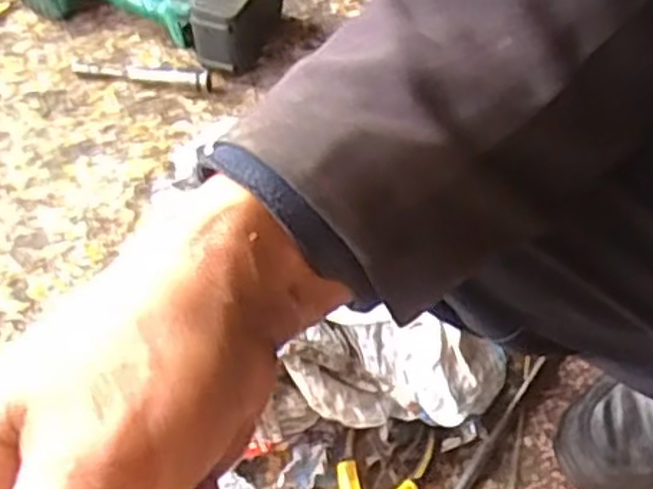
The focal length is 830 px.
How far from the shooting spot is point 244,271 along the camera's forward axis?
22.4cm

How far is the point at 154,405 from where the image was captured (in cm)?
19.1

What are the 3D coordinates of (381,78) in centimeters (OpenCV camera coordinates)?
(1.6, -4.9, 24.4)

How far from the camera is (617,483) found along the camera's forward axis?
1.856 ft

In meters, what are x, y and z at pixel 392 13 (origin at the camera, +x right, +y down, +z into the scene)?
(0.021, -0.072, 0.255)

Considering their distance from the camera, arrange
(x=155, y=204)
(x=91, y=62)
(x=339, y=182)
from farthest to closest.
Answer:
(x=91, y=62) > (x=155, y=204) > (x=339, y=182)

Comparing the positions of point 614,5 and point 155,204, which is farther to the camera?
point 155,204

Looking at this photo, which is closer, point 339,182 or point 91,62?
point 339,182

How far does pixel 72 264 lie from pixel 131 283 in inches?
2.01

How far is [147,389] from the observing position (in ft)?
0.632

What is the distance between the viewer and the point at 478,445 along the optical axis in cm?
60.3

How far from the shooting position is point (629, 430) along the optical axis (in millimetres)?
574

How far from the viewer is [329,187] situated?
0.232m

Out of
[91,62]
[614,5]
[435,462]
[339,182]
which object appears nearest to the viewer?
[339,182]

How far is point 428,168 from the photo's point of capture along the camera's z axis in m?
0.242

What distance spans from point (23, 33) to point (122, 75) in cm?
12.0

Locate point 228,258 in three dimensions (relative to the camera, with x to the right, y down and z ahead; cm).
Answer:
(-2.5, 0.4, 22.2)

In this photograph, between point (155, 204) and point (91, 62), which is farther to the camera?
point (91, 62)

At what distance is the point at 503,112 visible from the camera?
0.822 feet

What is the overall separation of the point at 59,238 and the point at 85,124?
0.130 meters

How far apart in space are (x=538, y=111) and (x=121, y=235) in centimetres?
51.5

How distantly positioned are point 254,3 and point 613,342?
56.2cm

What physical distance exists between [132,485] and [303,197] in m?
0.087
